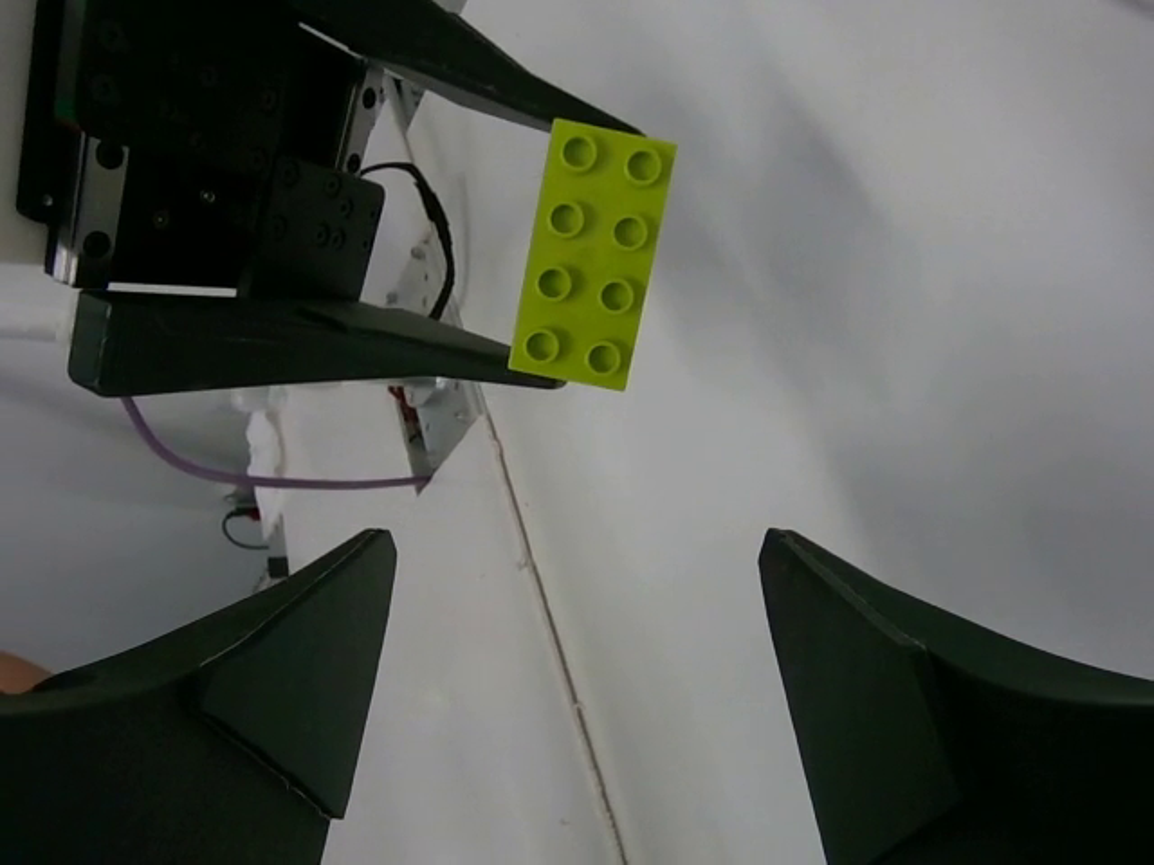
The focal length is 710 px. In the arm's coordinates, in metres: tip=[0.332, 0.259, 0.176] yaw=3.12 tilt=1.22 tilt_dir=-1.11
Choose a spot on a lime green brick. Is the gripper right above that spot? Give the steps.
Lime green brick: pixel (606, 179)
Where the gripper would land: (968, 534)
Error right in the image ≈ -0.008 m
Error up in the image ≈ 0.090 m
Image right, in the arm's axes = (cos(yaw), sin(yaw)) = (cos(3.12), sin(3.12)) = (-1.000, 0.022)
Image up, in the arm's axes = (-sin(yaw), cos(yaw)) = (-0.022, -1.000)
Move = error right * image right + error up * image up = -0.008 * (-1.000, 0.022) + 0.090 * (-0.022, -1.000) = (0.006, -0.090) m
New position = tip + move = (0.332, 0.259) + (0.006, -0.090) = (0.338, 0.169) m
Length of the move = sqrt(0.006^2 + (-0.090)^2) = 0.090 m
Lined up (within 0.02 m)? 0.090 >= 0.02, so no
